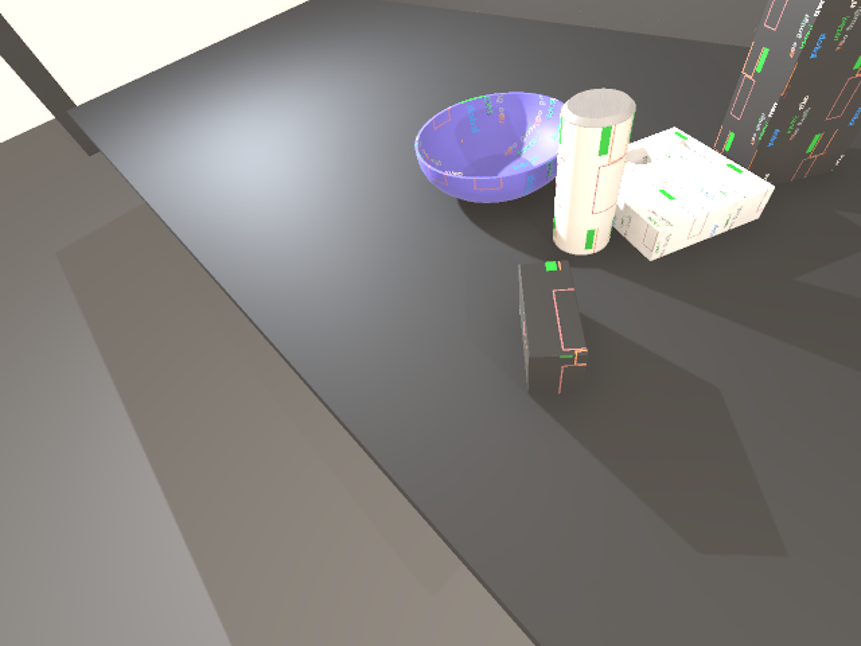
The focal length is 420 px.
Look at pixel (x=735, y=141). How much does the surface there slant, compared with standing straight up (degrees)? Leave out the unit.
0
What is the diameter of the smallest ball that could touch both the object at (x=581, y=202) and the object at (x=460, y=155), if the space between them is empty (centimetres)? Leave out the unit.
3
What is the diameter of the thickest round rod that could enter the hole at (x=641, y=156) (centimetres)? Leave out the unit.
3
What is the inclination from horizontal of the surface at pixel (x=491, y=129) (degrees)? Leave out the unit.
46
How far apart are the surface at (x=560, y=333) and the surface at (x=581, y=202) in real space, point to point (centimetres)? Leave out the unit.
13
